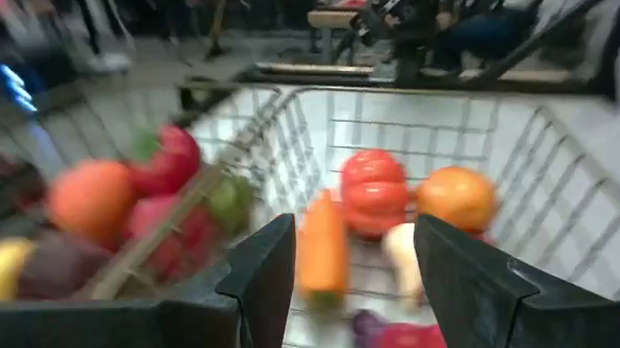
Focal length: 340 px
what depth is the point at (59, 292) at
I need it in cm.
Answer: 22.9 cm
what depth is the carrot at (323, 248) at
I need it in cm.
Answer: 26.7 cm
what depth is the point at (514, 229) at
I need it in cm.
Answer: 33.1 cm
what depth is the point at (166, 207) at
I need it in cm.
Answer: 28.5 cm
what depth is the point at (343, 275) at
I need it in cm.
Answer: 24.9 cm
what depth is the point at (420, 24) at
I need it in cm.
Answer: 62.1 cm
